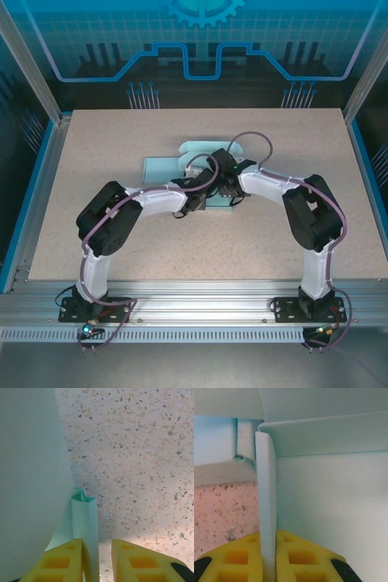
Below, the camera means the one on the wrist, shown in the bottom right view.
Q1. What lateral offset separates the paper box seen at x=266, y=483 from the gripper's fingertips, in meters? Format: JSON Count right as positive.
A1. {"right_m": -0.002}

